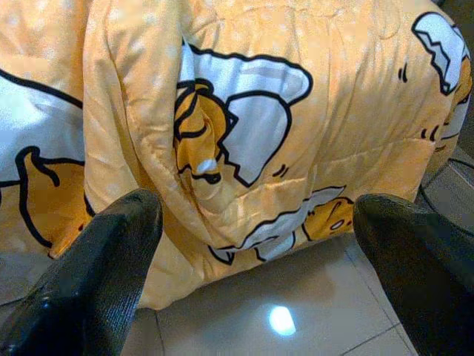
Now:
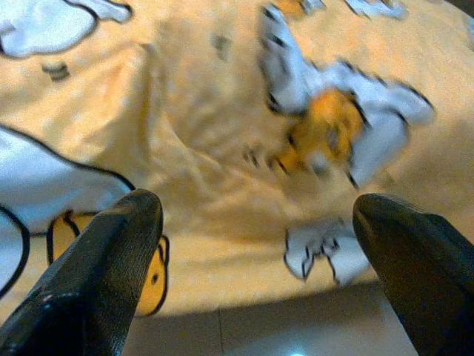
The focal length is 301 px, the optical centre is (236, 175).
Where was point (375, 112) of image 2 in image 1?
[239, 97]
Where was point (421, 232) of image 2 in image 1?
on the gripper
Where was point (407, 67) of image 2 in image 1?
[268, 31]
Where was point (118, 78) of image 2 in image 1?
out of view
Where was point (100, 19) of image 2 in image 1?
out of view
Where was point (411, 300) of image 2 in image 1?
on the gripper
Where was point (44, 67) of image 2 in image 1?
out of view
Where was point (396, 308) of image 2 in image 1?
on the gripper
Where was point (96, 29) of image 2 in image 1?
out of view
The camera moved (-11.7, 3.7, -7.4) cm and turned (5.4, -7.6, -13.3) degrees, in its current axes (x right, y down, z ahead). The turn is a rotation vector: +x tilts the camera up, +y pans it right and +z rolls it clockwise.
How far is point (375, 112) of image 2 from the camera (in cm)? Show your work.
Match in image 1: (239, 97)
Lens distortion: small
With the camera's turn undone = (239, 97) rotated by (-5.4, 7.6, 13.3) degrees = (293, 133)
Disparity in x = 293 - 375 = -82 px
Pixels from centre = 293 - 236 = 57 px
Depth = (focal length * move right - pixels from centre * move ahead) / disparity = (301 * (-11.7) - 57 * (-7.4)) / (-82) = (-3521.7 - (-421.8)) / (-82) = -3099.9 / (-82) = 37.8 cm
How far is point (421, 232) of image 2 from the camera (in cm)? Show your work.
Match in image 1: it moves with the camera, so can't triangulate
Depth by eye: about 7.3 cm
